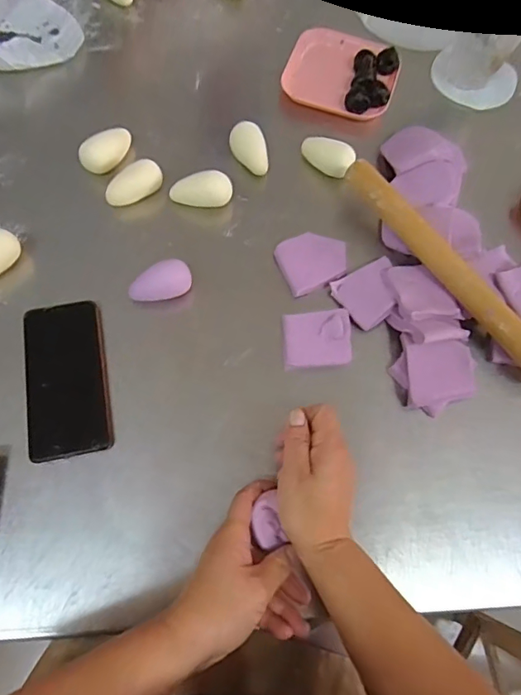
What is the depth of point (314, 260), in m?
0.526
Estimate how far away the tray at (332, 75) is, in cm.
64.5
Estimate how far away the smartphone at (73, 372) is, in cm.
47.0
